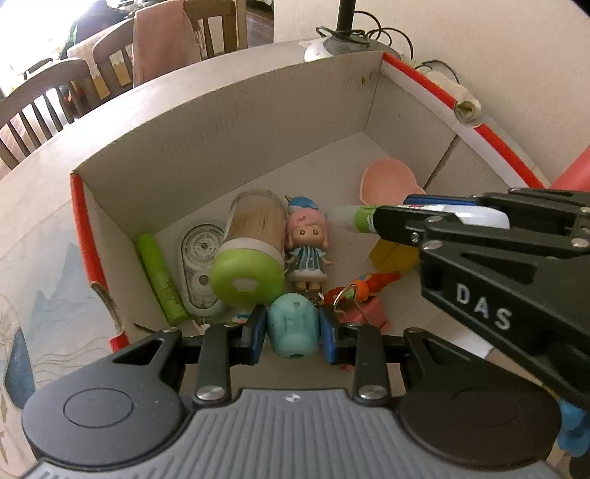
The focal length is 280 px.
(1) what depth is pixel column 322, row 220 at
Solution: ~0.207 m.
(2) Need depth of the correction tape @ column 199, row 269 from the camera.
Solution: ~0.201 m.
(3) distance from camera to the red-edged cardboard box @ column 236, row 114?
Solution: ~0.183 m.
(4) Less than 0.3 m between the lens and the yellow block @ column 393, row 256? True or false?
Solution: True.
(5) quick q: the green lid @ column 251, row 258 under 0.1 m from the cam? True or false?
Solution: False.
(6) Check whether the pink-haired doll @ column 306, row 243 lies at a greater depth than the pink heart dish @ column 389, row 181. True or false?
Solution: False.
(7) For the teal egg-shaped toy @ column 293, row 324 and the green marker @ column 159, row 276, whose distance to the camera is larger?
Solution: The green marker.
